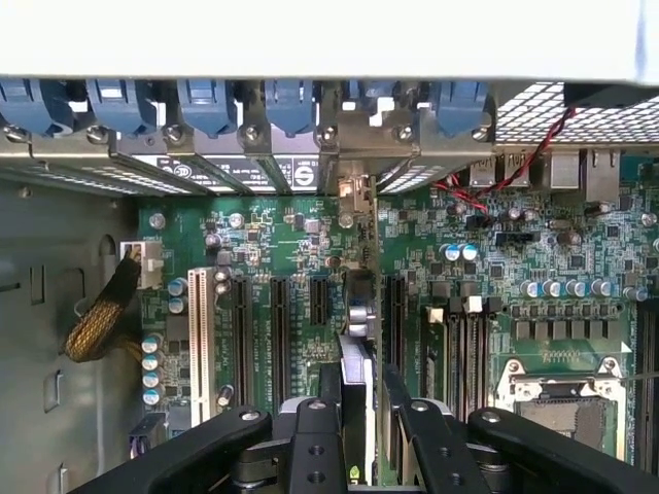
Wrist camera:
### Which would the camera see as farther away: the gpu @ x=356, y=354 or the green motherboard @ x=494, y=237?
The green motherboard.

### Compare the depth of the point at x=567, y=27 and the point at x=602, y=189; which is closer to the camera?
The point at x=567, y=27.

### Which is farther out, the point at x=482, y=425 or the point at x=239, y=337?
The point at x=239, y=337.

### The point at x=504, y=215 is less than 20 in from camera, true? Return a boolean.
True

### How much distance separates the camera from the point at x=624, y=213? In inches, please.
Approx. 8.8 in.

